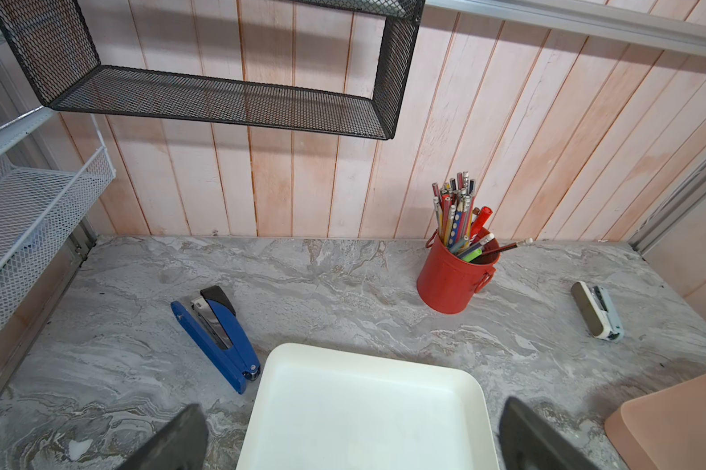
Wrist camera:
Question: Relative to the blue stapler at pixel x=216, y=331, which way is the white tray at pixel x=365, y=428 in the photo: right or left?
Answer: right

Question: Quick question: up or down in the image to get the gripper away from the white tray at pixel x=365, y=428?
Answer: up

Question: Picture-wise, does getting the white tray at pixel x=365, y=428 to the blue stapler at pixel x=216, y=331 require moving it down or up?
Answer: up

